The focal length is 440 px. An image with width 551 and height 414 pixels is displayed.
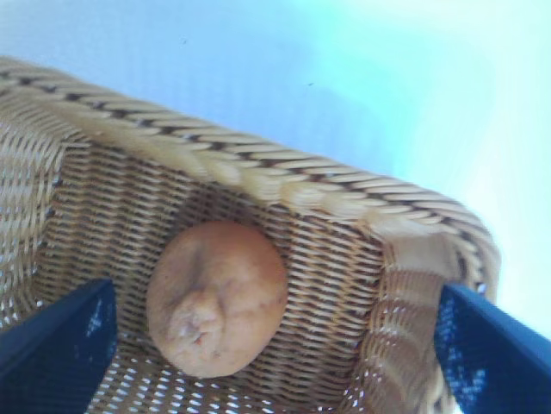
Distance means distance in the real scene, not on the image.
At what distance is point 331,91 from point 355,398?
19.0 centimetres

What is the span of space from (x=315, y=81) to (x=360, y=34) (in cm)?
3.9

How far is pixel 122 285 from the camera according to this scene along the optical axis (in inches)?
11.43

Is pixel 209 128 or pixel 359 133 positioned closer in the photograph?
pixel 209 128

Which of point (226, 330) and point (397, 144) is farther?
point (397, 144)

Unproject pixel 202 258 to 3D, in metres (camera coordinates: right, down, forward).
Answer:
(-0.041, 0.033, 0.238)

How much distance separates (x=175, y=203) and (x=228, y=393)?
12.7cm

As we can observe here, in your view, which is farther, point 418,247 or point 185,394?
point 185,394

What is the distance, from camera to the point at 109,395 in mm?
290

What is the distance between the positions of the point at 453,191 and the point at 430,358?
0.362 feet

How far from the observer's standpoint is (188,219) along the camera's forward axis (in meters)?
0.284

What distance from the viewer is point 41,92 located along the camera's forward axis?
203 millimetres

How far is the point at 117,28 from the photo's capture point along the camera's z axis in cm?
28.2

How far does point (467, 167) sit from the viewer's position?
273 mm

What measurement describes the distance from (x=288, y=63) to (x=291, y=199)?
0.289 feet

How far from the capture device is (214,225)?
0.858 ft

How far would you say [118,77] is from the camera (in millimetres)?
284

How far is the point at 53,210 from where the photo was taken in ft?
0.947

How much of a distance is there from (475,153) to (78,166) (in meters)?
0.249

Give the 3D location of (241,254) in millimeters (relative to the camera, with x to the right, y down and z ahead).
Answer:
(-20, 31, 237)

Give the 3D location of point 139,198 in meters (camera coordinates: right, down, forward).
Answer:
(-0.089, 0.001, 0.285)
